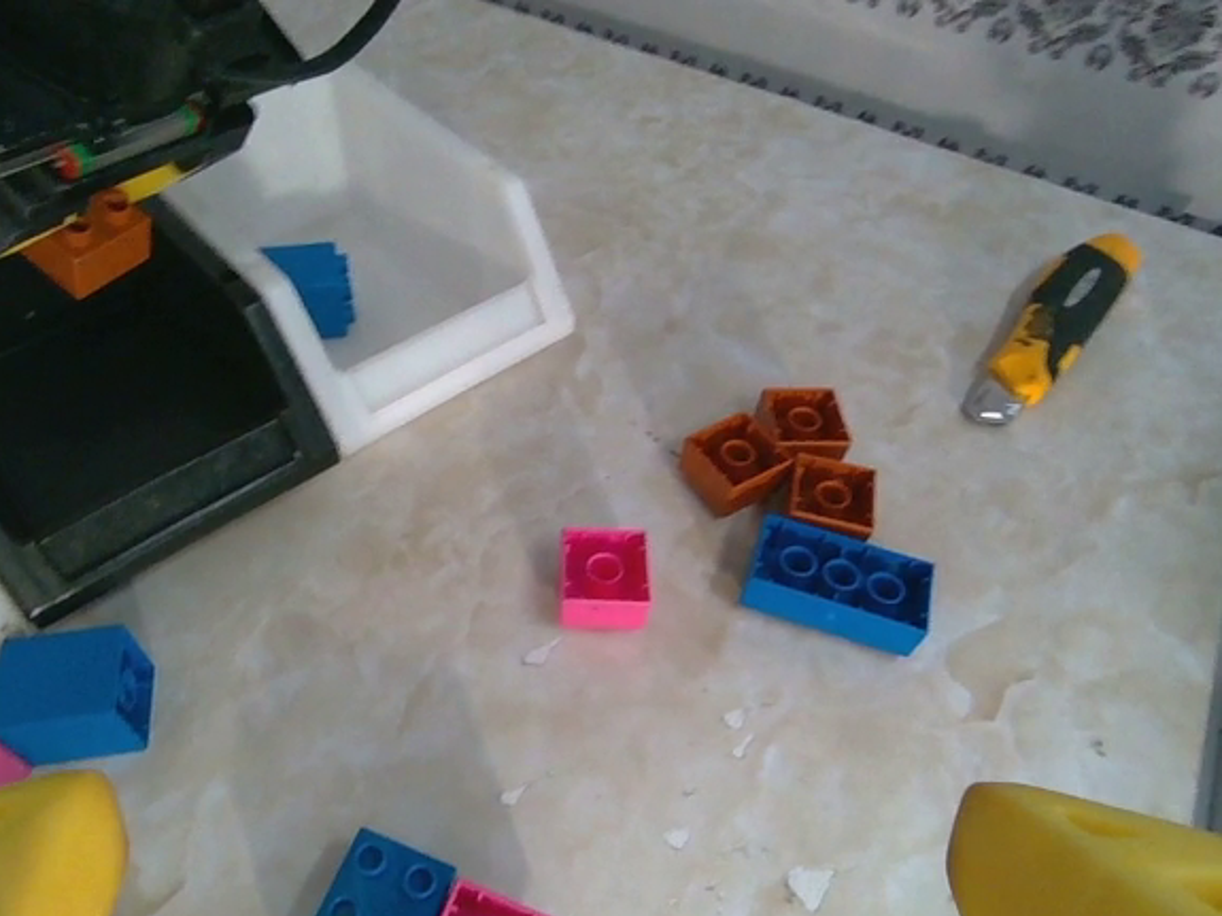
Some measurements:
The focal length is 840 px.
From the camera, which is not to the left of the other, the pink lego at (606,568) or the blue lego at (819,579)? the blue lego
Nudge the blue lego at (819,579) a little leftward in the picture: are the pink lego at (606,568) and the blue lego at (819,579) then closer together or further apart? closer together
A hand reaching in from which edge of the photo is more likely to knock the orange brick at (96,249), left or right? left
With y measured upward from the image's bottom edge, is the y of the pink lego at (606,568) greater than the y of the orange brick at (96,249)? no
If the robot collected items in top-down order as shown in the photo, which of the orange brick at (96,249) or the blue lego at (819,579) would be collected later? the blue lego
